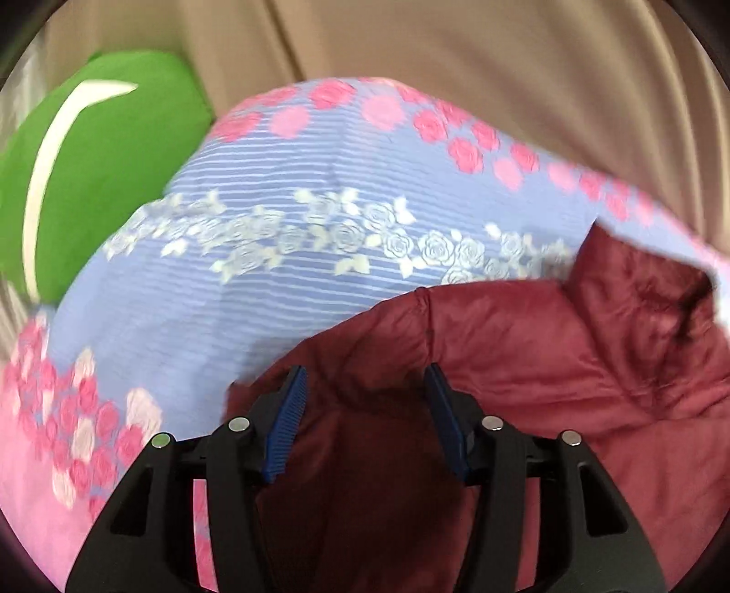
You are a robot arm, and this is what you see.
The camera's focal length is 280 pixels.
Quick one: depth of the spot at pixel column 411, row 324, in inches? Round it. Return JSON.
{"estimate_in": 5}

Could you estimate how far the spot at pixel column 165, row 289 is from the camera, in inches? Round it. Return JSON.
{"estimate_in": 6}

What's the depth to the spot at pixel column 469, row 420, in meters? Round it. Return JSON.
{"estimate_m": 0.08}

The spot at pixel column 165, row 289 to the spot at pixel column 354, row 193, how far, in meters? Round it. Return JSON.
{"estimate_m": 0.13}

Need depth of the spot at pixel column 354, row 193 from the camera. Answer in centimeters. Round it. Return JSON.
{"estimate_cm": 16}

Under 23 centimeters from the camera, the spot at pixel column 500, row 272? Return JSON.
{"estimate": true}

